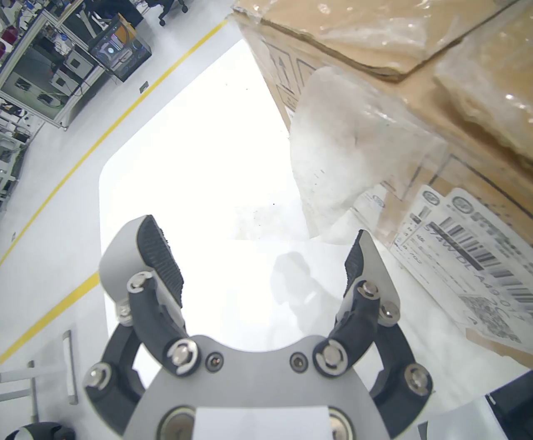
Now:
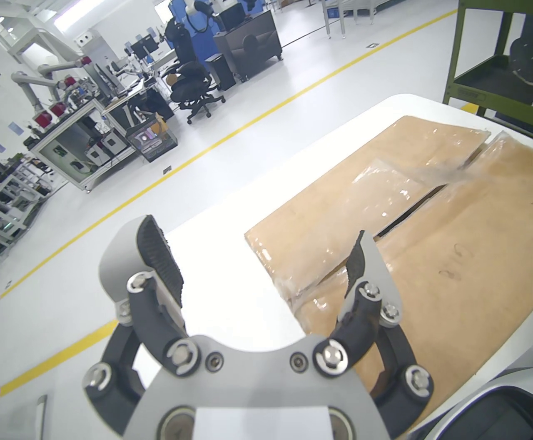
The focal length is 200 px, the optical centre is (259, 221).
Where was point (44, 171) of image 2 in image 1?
[18, 116]
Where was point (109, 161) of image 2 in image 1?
[78, 87]
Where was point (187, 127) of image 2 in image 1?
[160, 30]
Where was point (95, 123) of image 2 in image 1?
[53, 44]
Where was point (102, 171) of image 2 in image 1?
[74, 101]
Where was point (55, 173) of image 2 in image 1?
[29, 116]
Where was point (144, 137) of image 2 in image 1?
[110, 49]
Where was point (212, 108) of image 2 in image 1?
[188, 1]
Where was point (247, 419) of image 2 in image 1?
on the gripper
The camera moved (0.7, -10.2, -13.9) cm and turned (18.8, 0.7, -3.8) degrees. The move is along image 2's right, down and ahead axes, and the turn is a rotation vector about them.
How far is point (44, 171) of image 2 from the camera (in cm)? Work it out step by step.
In image 1: (18, 116)
Lens distortion: too large to triangulate
Estimated depth: about 472.5 cm
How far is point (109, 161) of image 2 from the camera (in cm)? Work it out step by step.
In image 1: (78, 87)
Lens distortion: too large to triangulate
Estimated depth: about 278.6 cm
